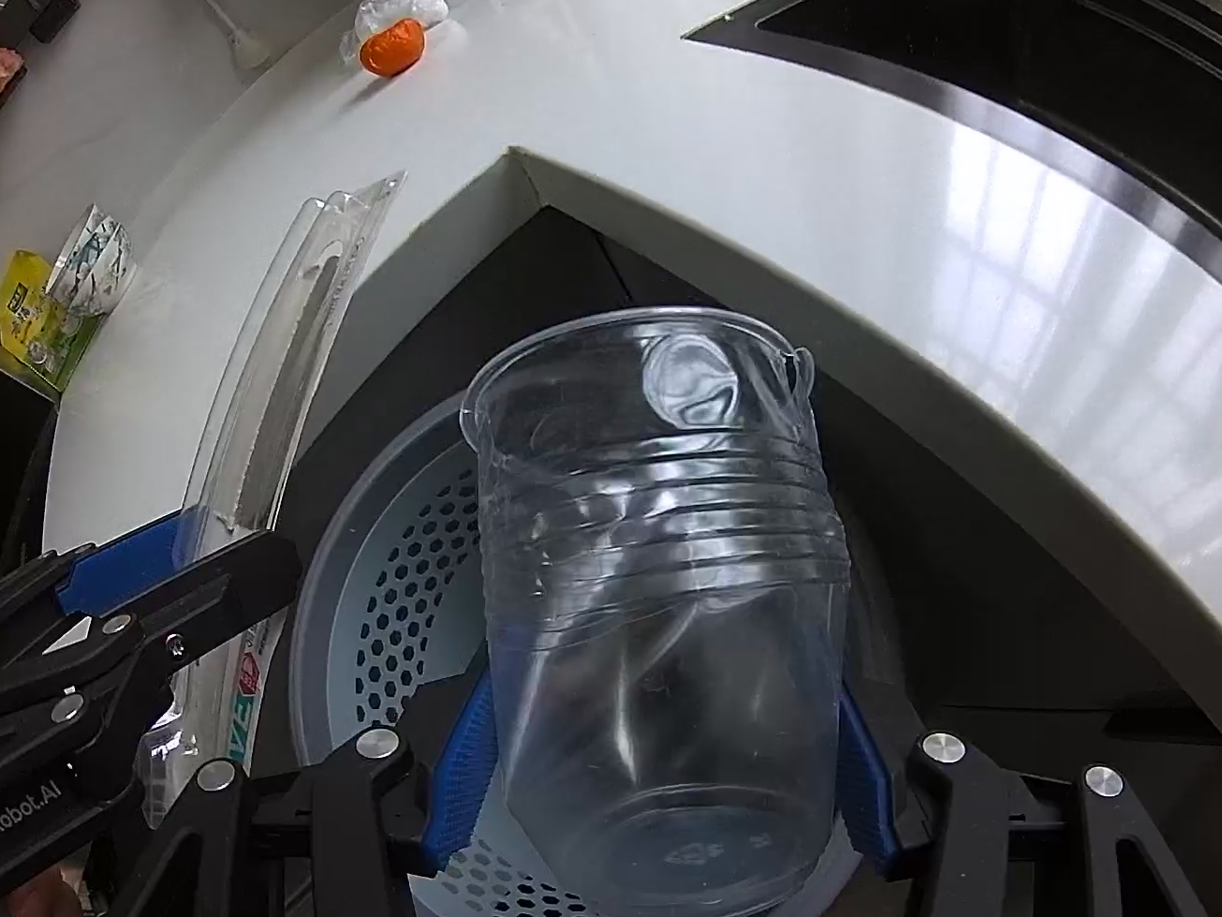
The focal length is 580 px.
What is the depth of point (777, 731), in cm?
8.0
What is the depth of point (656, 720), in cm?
7.9
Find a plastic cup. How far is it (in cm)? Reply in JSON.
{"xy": [656, 611], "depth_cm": 8.2}
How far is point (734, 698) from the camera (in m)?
0.079
